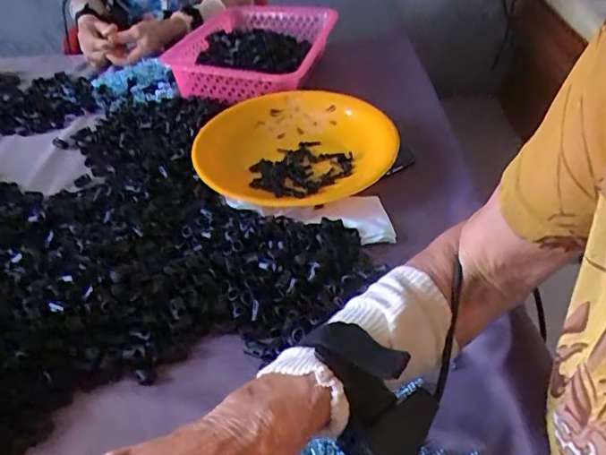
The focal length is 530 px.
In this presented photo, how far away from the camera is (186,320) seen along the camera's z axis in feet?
1.52

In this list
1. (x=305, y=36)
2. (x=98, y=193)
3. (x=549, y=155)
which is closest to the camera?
(x=549, y=155)

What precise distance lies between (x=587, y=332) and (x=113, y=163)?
58.4cm

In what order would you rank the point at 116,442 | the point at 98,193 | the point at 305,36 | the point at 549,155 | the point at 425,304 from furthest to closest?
the point at 305,36 > the point at 98,193 > the point at 116,442 > the point at 425,304 > the point at 549,155

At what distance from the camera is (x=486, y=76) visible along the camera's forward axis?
172.3cm

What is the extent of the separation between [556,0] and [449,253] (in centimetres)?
162.3

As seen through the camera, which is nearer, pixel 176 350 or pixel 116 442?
pixel 116 442

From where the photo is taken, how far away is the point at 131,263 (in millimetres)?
487

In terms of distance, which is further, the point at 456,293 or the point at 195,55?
the point at 195,55

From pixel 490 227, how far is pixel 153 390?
0.944 ft

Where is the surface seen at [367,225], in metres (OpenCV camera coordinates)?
(0.069, -0.002, 0.567)

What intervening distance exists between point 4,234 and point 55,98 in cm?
40.4

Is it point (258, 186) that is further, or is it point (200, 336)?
point (258, 186)

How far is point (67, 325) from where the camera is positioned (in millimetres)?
435

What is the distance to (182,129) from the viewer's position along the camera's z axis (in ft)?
2.38

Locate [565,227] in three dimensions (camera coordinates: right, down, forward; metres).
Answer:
(0.144, 0.000, 0.293)

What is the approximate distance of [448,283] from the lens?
0.35 metres

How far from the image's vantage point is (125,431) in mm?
408

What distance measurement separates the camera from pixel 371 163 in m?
0.65

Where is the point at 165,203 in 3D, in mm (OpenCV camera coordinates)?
(-153, -26, 591)

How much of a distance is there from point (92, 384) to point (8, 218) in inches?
9.00

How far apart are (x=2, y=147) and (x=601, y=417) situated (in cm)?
79.6

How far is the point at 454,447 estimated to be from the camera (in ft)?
1.23
